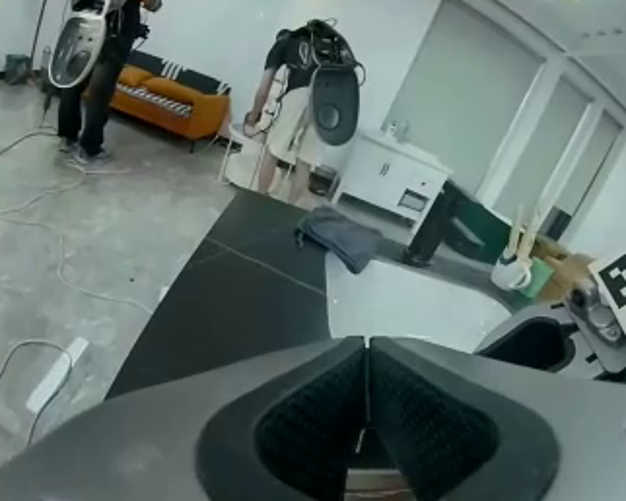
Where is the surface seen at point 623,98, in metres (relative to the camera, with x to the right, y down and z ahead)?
(3.992, -1.816, 2.197)

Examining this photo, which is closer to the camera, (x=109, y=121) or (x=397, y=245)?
(x=397, y=245)

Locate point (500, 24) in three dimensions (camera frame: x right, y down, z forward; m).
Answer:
(2.019, -2.439, 2.195)

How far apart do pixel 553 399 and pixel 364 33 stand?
10.753 feet

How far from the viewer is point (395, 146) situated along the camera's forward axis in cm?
262.0

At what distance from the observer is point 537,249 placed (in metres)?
2.833

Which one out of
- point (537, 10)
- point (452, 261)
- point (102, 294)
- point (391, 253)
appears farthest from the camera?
point (537, 10)

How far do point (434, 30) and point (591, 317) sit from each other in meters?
3.373

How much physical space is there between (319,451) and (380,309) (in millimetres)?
413

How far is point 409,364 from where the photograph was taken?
9.1 cm

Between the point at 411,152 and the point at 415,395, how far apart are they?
2903 mm

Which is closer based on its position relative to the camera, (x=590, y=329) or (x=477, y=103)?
(x=590, y=329)

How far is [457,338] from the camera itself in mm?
503

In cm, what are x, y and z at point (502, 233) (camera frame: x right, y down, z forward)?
(204.9, -12.0, 280.0)

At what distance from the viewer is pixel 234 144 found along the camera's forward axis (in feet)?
8.683

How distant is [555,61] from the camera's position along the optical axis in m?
2.286

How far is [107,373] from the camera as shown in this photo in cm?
89.2

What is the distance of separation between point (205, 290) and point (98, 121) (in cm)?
211.2

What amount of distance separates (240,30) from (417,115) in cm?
212.0

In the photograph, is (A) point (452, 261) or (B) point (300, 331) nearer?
(B) point (300, 331)

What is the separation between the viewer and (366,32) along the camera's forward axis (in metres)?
2.416

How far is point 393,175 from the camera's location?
9.059ft

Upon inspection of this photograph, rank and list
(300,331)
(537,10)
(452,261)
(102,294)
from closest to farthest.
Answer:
1. (300,331)
2. (452,261)
3. (102,294)
4. (537,10)
